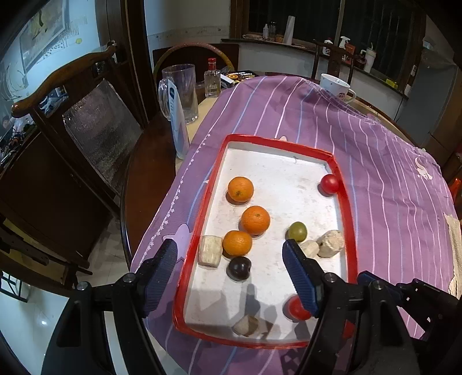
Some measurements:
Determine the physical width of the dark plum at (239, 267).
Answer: 1.0 inches.
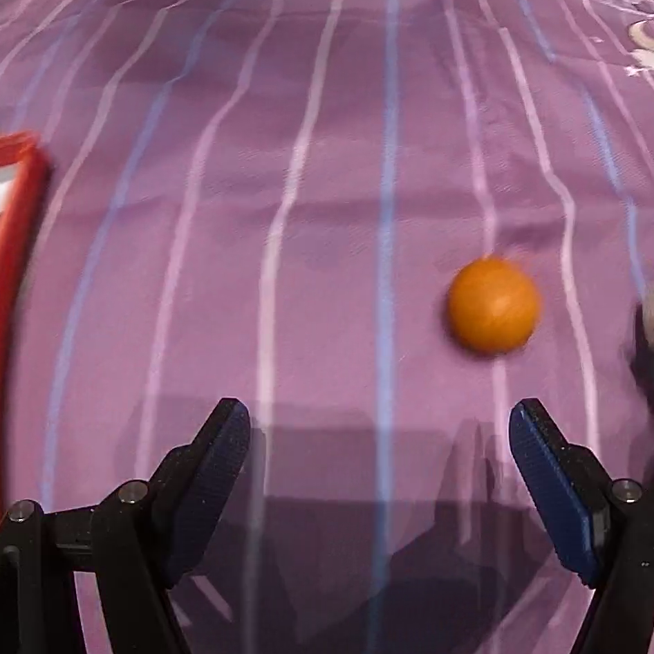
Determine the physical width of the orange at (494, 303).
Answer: 1.3 inches.
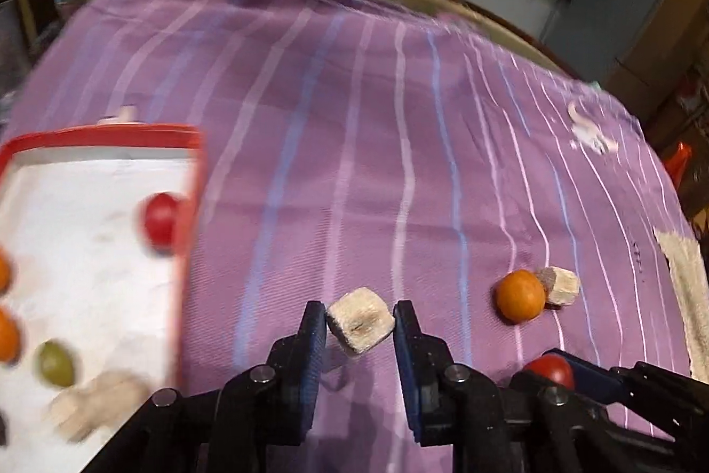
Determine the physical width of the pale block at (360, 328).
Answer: 0.8 inches.
